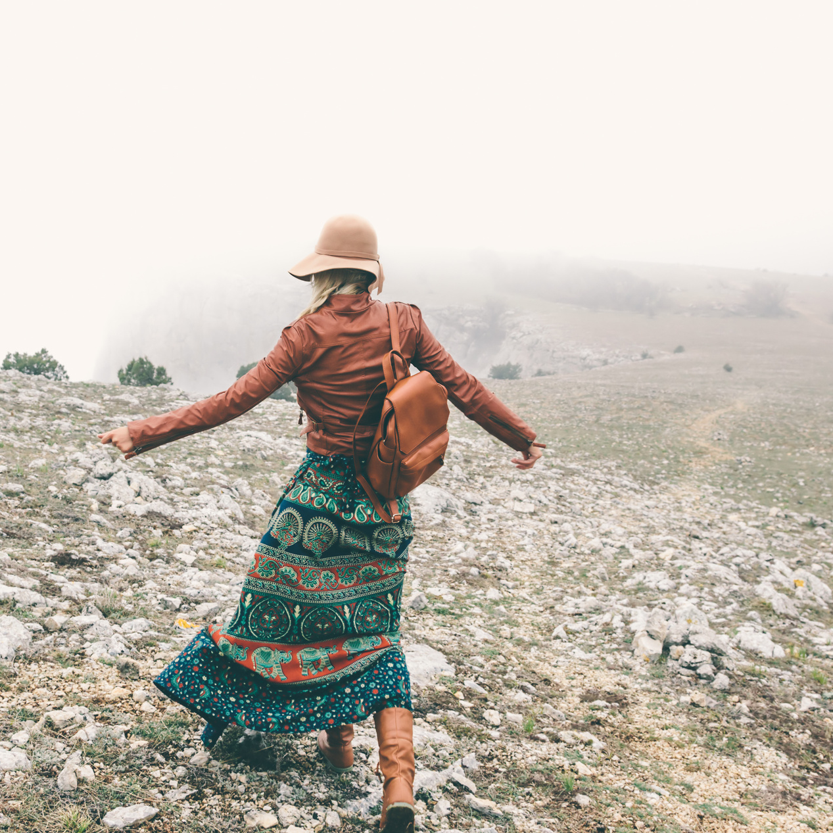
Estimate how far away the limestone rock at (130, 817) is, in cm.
232.8
